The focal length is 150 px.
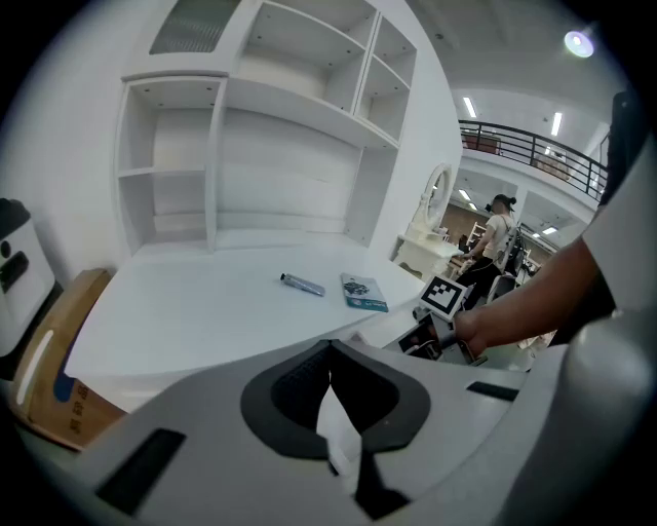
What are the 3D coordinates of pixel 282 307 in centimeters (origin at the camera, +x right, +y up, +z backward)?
(-9.3, -9.0, -30.9)

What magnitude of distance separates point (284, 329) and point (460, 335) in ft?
0.958

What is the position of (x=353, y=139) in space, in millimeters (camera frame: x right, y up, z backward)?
(125, 600, -621)

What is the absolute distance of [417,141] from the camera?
928 mm

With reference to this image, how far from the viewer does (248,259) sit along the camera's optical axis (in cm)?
44.0

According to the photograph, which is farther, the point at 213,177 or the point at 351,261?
the point at 351,261

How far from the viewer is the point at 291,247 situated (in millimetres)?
585

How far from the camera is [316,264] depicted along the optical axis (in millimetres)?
508

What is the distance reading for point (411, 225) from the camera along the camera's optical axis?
4.624 ft

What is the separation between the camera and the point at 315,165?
2.232 ft

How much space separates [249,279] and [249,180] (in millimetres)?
466

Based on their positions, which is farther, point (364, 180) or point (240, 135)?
point (364, 180)

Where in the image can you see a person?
(499, 231)

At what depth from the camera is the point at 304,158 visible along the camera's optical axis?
0.636m

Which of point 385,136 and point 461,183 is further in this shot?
point 461,183

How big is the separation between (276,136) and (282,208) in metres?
0.323

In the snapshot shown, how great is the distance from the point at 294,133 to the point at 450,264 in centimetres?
182.9

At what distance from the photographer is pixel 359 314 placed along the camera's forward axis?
0.342m
